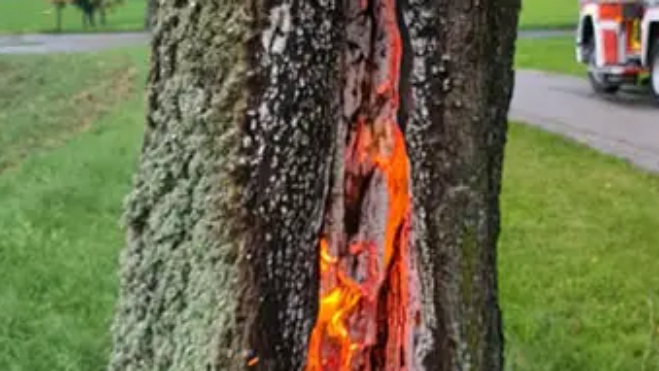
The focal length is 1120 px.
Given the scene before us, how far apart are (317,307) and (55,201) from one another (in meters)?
6.75

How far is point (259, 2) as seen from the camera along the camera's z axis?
7.59ft

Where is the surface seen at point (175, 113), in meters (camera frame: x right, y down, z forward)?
(-0.34, -0.16, 2.54)

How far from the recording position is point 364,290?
2474 mm

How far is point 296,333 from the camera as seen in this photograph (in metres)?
2.43

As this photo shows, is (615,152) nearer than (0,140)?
Yes

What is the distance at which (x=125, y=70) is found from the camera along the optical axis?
26.6m

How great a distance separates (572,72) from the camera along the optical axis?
22.8 metres

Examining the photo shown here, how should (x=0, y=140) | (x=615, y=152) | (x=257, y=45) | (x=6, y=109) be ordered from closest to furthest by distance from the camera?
(x=257, y=45), (x=615, y=152), (x=0, y=140), (x=6, y=109)

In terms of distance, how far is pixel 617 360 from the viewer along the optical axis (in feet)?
15.9

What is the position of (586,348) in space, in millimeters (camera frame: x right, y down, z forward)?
(1166, 742, 5038)

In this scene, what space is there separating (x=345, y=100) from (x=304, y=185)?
20cm

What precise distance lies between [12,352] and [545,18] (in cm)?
3909

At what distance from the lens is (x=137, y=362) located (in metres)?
2.71

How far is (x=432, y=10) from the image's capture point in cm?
233

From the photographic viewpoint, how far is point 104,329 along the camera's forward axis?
514 centimetres

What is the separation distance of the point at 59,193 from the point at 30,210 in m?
0.76

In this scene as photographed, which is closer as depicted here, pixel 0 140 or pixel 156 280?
pixel 156 280

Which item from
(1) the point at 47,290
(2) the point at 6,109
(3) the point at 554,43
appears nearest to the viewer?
(1) the point at 47,290

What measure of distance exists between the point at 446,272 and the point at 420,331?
5.5 inches

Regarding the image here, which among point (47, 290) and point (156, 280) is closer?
point (156, 280)

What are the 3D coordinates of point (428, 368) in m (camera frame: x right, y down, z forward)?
(0.22, 0.40, 2.46)

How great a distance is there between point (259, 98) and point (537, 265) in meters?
4.49
